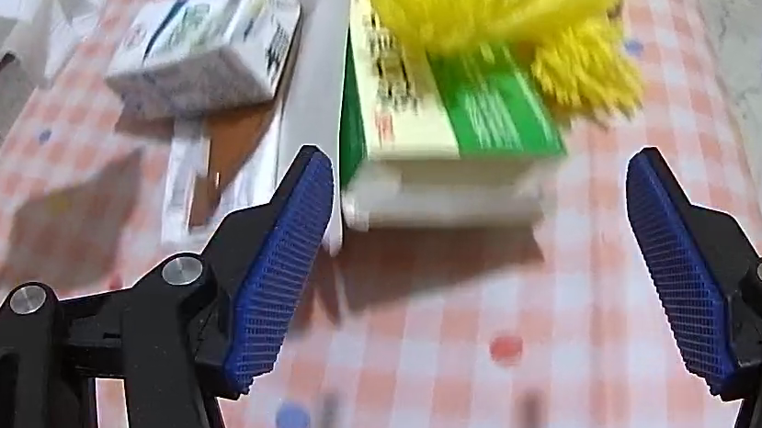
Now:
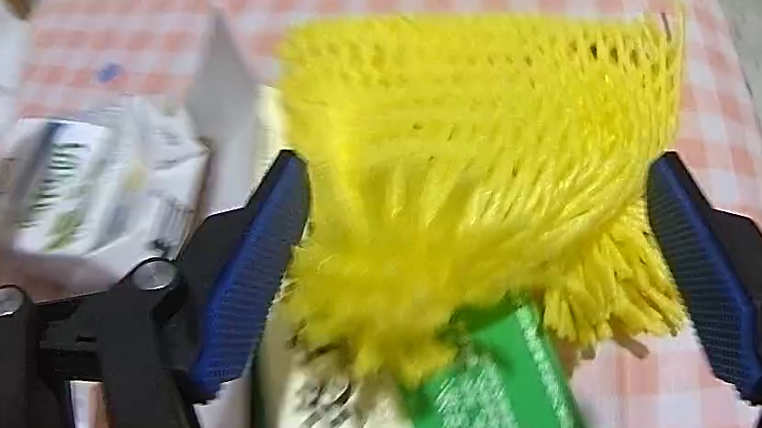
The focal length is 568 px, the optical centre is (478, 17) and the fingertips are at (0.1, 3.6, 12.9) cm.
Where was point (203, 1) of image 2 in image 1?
out of view
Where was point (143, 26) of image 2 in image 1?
out of view
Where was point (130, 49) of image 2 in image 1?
out of view
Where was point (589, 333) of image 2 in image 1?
[563, 93]
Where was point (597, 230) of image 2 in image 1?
[567, 22]
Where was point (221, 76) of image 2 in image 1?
out of view
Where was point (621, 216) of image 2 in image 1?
[586, 22]
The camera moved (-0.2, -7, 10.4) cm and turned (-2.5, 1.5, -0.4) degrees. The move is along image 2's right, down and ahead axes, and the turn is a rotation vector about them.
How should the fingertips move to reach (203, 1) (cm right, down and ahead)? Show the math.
In image 1: out of view, so can't triangulate
Depth: about 30.7 cm
Right of the camera: about -16.2 cm
Down from the camera: about -1.0 cm
From the fingertips = (right, down, depth) - fingertips = (-16.2, -1.0, 30.7) - (0.1, 3.6, 12.9) = (-16.3, -4.6, 17.8) cm
Between the fingers? no
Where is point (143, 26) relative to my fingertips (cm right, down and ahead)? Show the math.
In image 1: out of view, so can't triangulate
Depth: about 29.7 cm
Right of the camera: about -20.0 cm
Down from the camera: about 0.5 cm
From the fingertips = (right, down, depth) - fingertips = (-20.0, 0.5, 29.7) - (0.1, 3.6, 12.9) = (-20.1, -3.1, 16.8) cm
Between the fingers? no
